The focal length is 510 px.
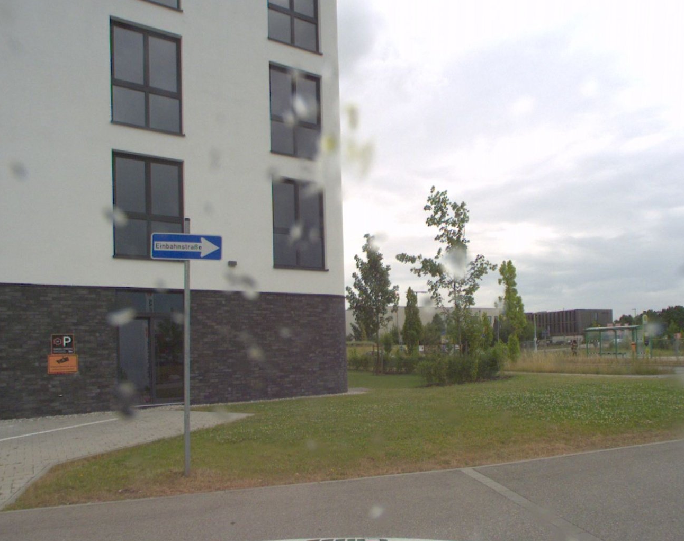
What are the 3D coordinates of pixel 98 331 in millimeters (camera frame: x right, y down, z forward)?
(-5666, 1423, 11816)

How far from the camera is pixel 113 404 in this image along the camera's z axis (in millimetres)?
11713

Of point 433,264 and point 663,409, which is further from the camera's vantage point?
point 433,264

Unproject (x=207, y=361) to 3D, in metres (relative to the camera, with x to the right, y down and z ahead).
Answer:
(-3.48, 2.30, 13.04)

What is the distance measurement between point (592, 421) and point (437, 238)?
11178 mm

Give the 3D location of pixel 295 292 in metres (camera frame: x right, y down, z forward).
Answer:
(-1.32, 0.63, 14.62)

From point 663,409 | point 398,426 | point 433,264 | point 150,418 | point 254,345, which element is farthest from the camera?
point 433,264

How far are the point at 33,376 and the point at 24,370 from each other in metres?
0.21

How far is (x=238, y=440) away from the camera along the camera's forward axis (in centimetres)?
794

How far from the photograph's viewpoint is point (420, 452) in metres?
6.47

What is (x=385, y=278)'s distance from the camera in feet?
80.8

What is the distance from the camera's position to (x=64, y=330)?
1146cm

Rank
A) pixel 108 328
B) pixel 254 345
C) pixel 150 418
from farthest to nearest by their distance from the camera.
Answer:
pixel 254 345 → pixel 108 328 → pixel 150 418

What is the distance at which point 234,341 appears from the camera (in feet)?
44.2

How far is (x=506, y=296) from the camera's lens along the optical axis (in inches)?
1125

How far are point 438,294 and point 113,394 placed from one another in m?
11.4

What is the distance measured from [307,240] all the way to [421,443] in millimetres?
9386

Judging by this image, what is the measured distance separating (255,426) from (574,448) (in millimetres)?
5202

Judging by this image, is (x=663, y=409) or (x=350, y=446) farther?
(x=663, y=409)

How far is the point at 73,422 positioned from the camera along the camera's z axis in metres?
10.1

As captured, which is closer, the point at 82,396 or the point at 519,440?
the point at 519,440

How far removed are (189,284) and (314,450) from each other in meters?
7.34

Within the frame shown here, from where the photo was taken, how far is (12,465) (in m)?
6.36
